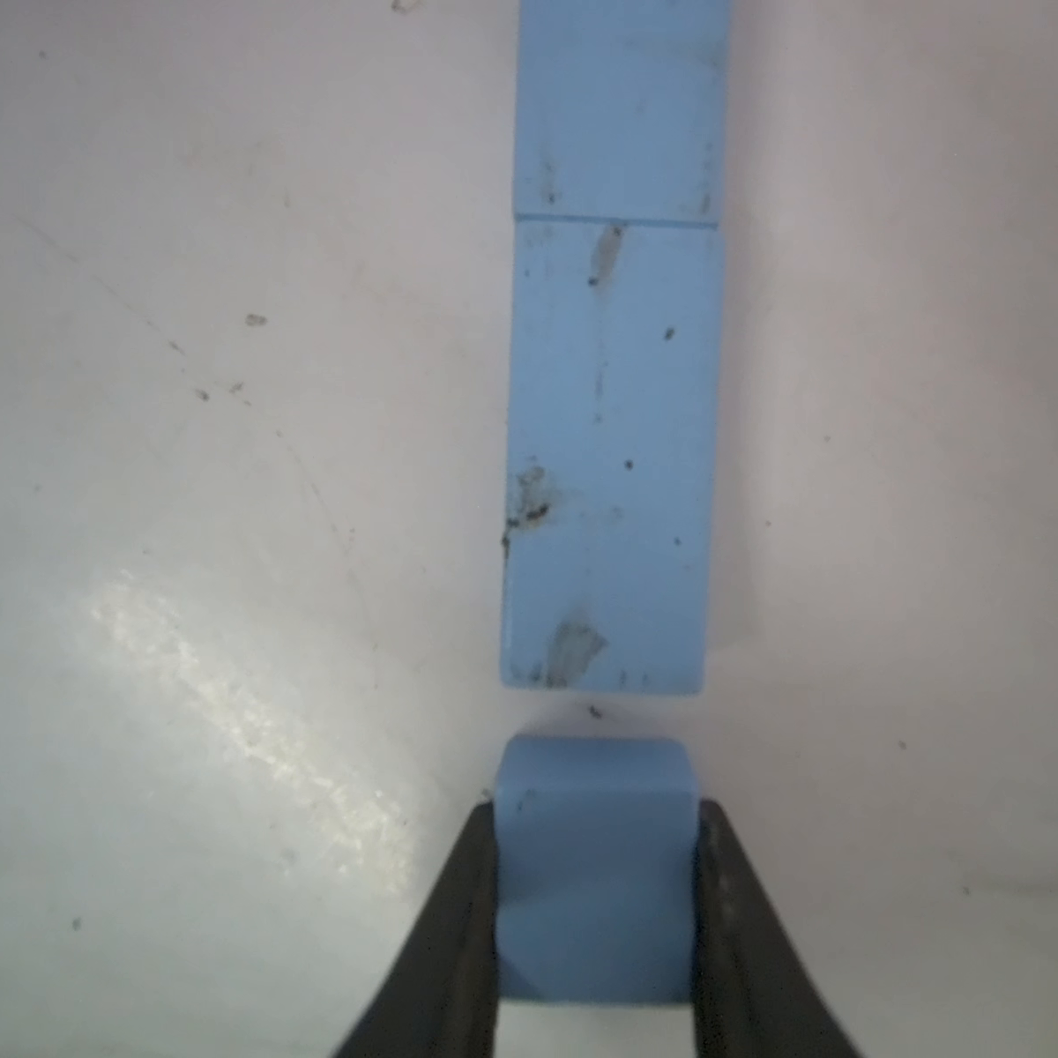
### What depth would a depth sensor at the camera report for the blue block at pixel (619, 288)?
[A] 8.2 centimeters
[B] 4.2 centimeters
A

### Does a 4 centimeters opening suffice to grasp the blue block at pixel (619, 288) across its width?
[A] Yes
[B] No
A

